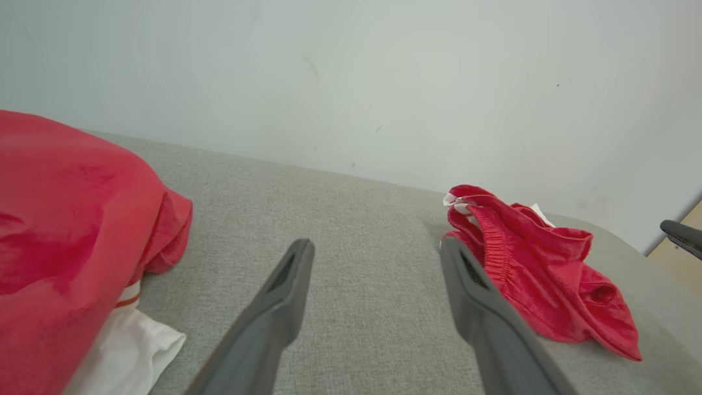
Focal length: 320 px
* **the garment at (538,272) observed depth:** 0.238 metres
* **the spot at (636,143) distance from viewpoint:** 0.861 metres
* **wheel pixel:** wheel not visible
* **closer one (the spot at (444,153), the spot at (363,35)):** the spot at (363,35)
